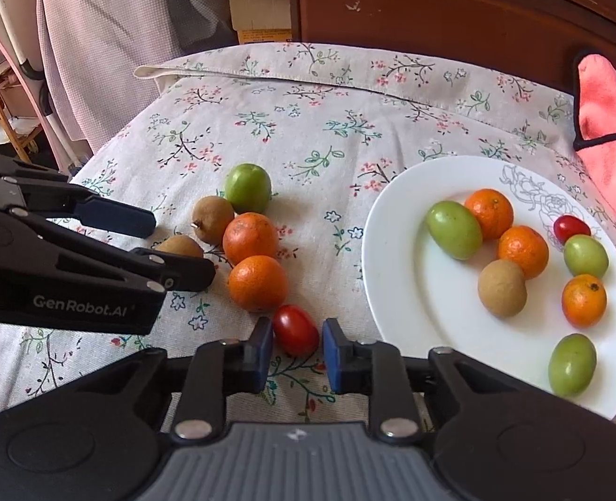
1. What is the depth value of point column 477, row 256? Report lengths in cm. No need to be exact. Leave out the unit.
20
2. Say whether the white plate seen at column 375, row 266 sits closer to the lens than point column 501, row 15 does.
yes
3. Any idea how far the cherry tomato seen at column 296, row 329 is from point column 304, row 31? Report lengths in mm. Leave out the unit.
349
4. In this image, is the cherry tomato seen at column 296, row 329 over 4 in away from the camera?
yes
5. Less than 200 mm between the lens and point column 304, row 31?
no
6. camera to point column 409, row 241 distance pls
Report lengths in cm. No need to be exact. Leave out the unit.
20
